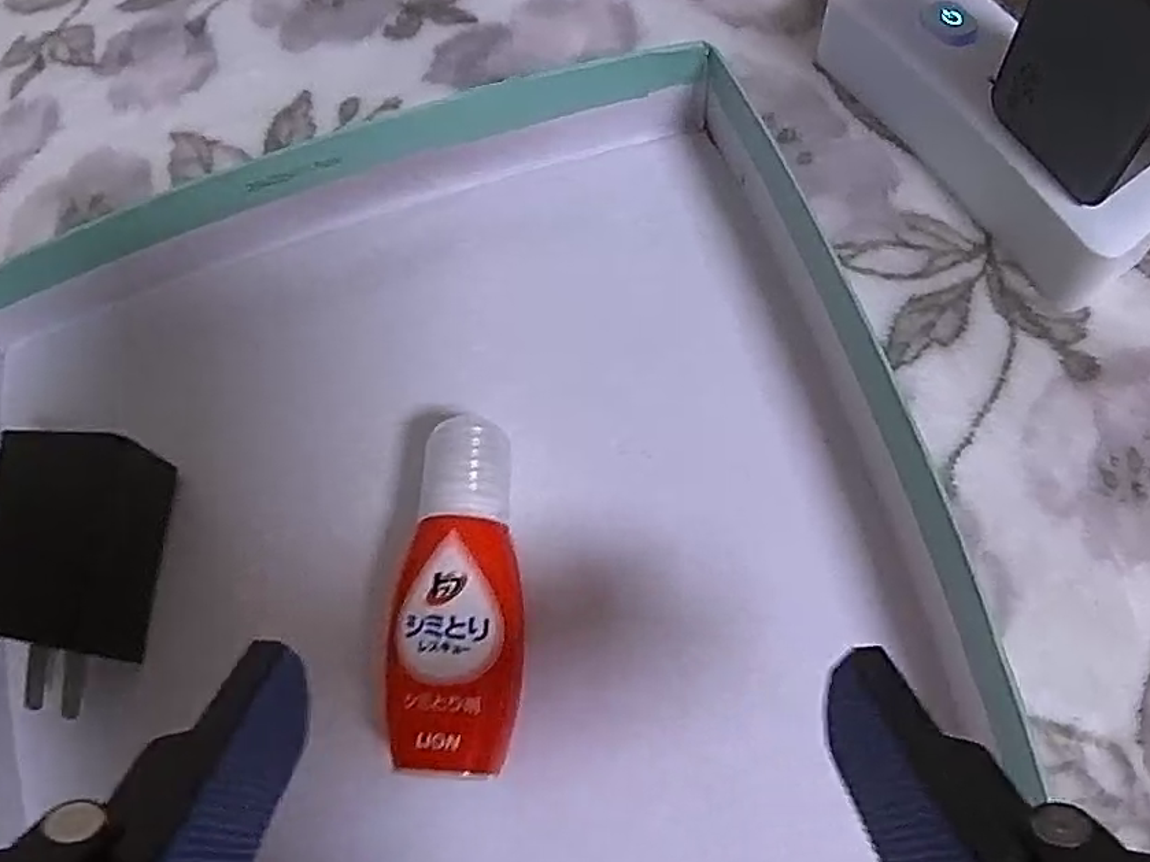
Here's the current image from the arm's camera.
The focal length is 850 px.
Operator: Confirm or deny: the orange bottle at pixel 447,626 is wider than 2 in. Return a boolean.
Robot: False
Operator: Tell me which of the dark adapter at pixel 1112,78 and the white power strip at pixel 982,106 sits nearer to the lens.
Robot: The dark adapter.
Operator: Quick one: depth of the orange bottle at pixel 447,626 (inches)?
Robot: ~6.3 in.
